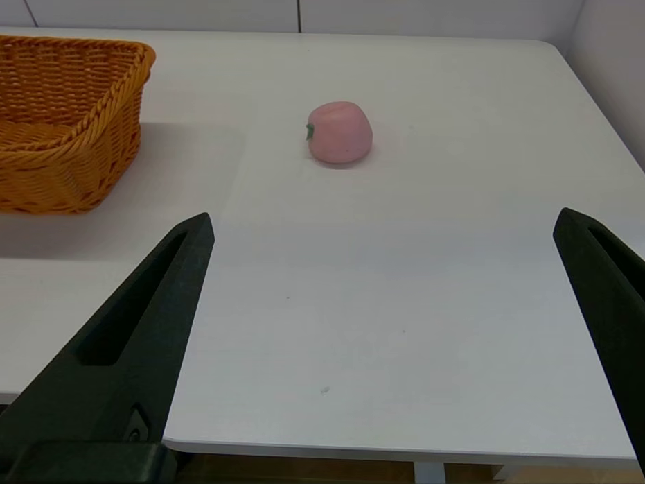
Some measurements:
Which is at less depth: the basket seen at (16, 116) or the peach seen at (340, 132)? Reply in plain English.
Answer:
The basket seen at (16, 116) and the peach seen at (340, 132) differ in depth, and the closer of them is the peach.
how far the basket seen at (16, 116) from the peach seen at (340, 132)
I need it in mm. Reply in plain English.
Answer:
The peach seen at (340, 132) lies at a distance from the basket seen at (16, 116) of about 337mm.
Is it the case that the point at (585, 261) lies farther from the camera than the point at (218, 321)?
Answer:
No.
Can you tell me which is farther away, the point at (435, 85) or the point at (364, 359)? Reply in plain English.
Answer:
Out of the point at (435, 85) and the point at (364, 359), the one further from the camera is the point at (435, 85).
